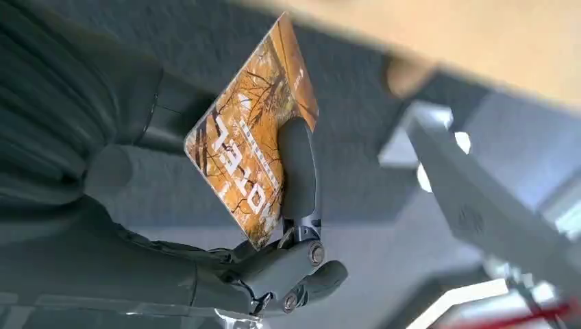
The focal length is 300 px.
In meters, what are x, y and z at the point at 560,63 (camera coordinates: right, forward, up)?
(0.270, 0.294, 0.103)

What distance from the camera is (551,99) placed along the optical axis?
1.071ft

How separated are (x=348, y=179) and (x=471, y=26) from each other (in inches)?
54.69

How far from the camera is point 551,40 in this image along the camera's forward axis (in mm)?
271

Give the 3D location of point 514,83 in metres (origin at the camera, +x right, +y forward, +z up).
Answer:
(0.223, 0.293, 0.083)

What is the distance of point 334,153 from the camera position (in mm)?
1462

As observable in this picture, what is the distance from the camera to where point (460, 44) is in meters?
0.243

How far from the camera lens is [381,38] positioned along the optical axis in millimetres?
218

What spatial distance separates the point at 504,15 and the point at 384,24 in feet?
0.363

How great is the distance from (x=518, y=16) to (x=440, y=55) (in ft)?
0.233

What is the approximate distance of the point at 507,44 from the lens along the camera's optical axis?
0.258 meters

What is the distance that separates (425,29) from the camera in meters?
0.224

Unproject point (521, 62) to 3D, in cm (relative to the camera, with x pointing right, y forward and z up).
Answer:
(21.7, 27.7, 9.9)

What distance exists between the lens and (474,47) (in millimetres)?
250

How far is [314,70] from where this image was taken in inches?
46.41
